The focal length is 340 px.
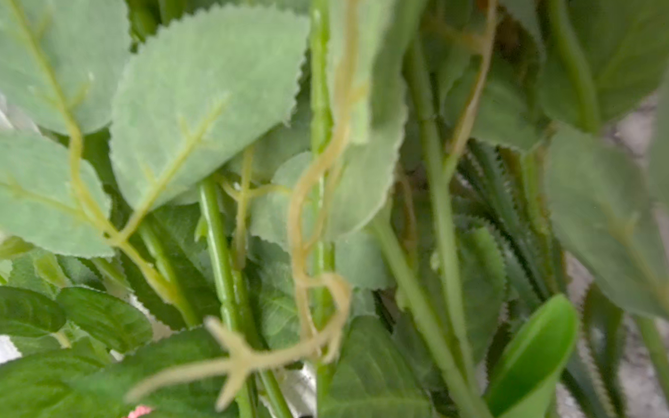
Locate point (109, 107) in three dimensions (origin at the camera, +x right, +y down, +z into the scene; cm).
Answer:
(-5.0, -2.1, 7.5)

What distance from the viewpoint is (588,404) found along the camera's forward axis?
4.06 inches

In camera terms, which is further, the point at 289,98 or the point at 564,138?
the point at 564,138

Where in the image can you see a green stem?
[319, 99]

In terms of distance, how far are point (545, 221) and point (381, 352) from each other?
6.6cm

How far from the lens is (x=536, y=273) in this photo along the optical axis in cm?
10.8

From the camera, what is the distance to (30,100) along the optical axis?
7.4 centimetres

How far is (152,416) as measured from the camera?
0.277ft

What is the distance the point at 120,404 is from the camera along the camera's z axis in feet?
0.267

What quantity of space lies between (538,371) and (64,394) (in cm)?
13.0

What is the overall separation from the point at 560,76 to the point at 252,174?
0.085 m

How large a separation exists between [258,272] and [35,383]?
2.46 inches

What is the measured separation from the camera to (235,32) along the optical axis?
67 millimetres

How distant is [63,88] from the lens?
7.3 cm

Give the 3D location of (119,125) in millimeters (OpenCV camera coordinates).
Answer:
(-47, -17, 73)

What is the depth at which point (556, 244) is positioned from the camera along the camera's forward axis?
108 mm

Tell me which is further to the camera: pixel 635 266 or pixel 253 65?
pixel 635 266
